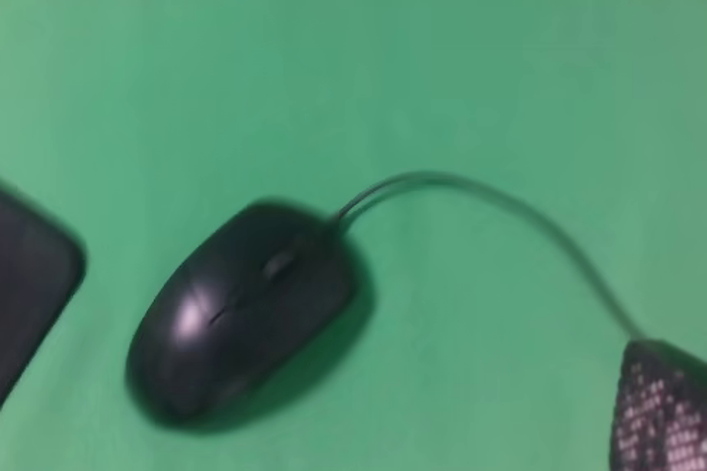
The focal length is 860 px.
The distance from the fingertips to the mouse seen at (240,303) is 0.23 metres.
